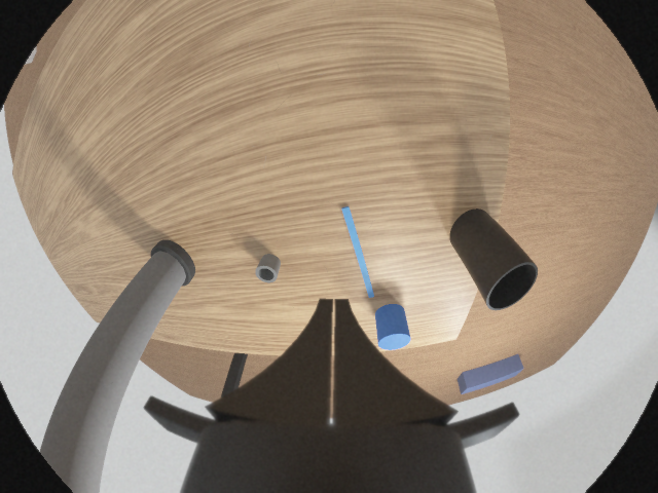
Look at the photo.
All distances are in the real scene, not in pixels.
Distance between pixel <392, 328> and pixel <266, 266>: 205 mm
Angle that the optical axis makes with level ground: 55 degrees
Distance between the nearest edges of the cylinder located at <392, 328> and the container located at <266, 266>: 177 mm
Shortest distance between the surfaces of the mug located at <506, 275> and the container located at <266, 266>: 237 mm
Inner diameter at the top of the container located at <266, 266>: 22 mm
